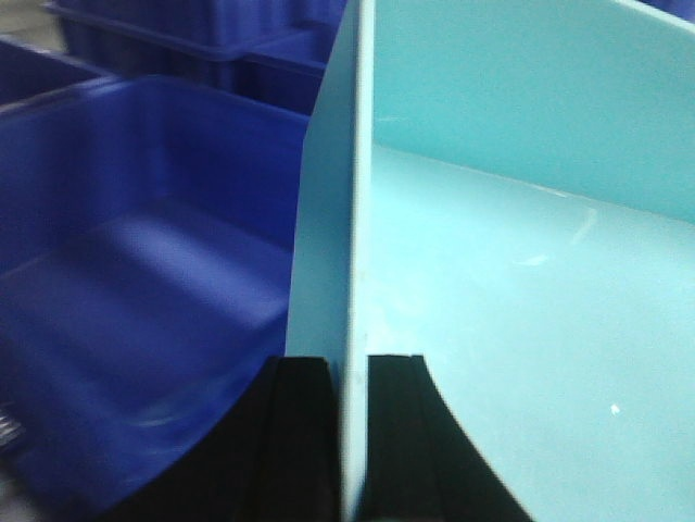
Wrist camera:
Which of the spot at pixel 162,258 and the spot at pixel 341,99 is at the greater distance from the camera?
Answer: The spot at pixel 162,258.
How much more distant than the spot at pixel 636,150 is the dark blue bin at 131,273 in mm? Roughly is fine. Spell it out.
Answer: Three hundred seventeen millimetres.
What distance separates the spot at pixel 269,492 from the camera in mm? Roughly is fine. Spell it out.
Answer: Seventy-five millimetres.
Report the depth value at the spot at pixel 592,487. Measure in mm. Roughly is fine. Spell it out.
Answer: One hundred ninety-five millimetres.
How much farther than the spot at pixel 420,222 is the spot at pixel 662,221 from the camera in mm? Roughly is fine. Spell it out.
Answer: Sixty-six millimetres.
